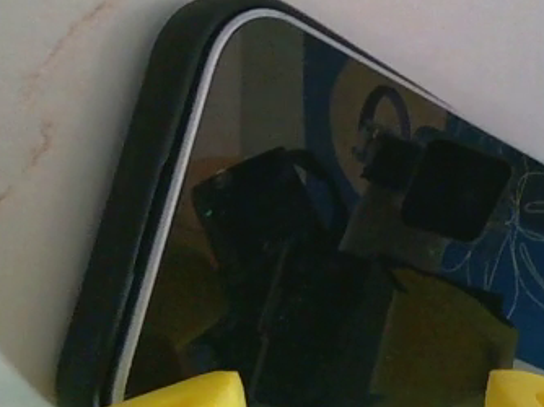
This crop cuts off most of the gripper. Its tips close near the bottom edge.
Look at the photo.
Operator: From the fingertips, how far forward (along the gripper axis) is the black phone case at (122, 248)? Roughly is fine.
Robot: 6mm.
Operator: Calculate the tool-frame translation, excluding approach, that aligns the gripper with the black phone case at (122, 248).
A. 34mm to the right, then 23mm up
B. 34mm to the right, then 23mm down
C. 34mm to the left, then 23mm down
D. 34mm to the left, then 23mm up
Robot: D. 34mm to the left, then 23mm up
